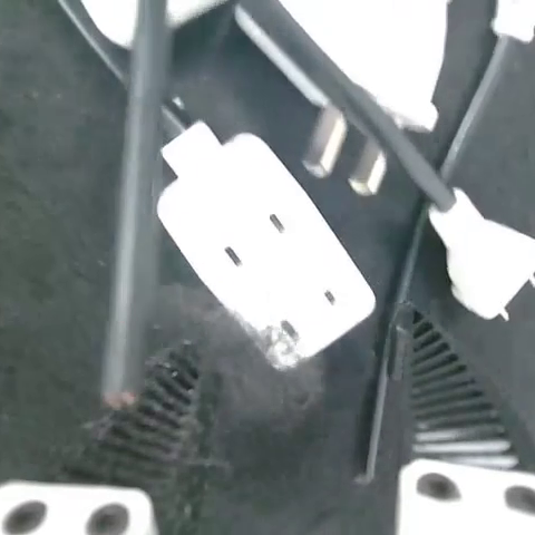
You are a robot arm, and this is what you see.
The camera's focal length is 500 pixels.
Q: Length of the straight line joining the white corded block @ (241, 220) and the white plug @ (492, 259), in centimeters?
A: 6.9 cm
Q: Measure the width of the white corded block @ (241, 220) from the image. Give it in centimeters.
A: 3.1 cm
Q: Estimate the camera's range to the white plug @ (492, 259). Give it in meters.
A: 0.134 m
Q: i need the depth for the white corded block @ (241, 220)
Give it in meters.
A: 0.112 m
